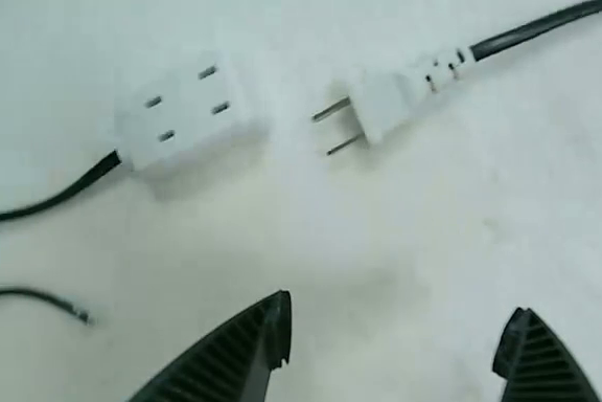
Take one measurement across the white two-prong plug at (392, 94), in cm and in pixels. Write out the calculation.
Actual size ≈ 2.0 cm
Opposite edges: (375, 70), (411, 119)
Size in pixels = sqrt((411 - 375)^2 + (119 - 70)^2) = 61 px
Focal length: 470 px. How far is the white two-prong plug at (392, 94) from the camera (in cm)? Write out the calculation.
Depth = focal length * actual size / size in pixels = 470 * 2.0 / 61 = 15.4 cm
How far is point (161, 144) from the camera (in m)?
0.18
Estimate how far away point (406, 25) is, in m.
0.16
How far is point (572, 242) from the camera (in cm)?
15.5
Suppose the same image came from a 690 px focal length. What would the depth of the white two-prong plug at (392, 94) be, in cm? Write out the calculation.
Depth = focal length * actual size / size in pixels = 690 * 2.0 / 61 = 22.6 cm
